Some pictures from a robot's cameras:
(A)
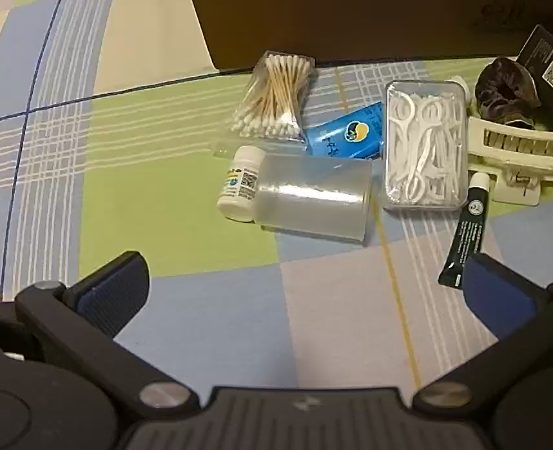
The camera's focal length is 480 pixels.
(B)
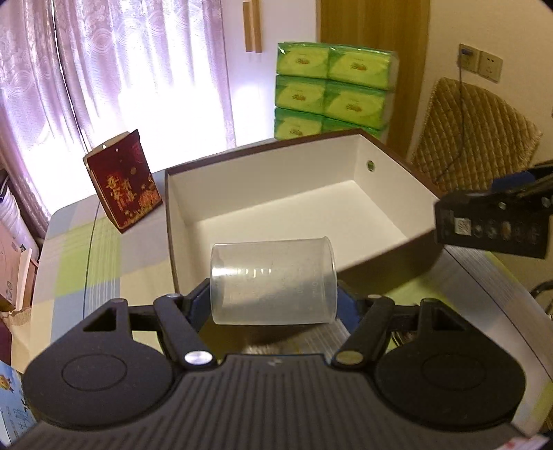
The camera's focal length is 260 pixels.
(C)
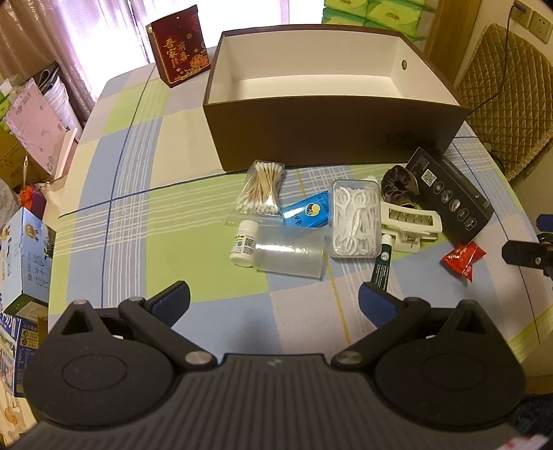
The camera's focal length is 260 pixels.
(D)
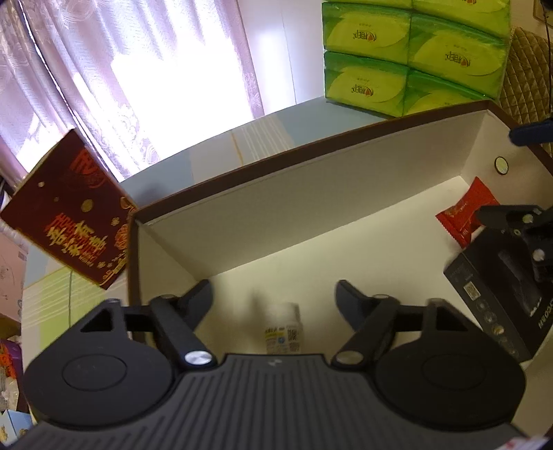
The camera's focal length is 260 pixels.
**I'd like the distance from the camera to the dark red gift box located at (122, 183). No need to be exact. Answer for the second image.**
about 37 centimetres

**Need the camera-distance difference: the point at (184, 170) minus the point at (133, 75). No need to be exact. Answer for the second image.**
about -63 centimetres

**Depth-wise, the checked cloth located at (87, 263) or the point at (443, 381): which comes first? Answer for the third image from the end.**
the point at (443, 381)

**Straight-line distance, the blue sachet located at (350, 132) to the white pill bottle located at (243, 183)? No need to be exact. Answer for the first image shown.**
about 9 centimetres

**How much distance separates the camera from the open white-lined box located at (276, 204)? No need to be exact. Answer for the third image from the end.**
about 46 centimetres

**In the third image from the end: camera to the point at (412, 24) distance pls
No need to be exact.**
about 58 centimetres

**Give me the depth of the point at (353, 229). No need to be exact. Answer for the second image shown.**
about 41 centimetres

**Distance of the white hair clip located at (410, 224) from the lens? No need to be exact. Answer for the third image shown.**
about 27 centimetres

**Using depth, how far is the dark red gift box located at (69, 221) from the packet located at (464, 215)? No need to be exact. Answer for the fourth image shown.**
about 38 centimetres

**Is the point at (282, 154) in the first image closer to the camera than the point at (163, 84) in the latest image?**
yep

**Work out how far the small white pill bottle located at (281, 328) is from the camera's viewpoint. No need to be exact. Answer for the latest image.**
about 19 centimetres

